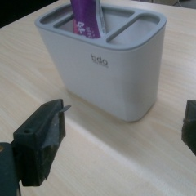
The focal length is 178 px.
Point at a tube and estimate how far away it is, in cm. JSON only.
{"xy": [86, 19], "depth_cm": 20.7}
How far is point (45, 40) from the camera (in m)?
0.22
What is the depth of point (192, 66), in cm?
28.9
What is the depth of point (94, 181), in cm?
18.9
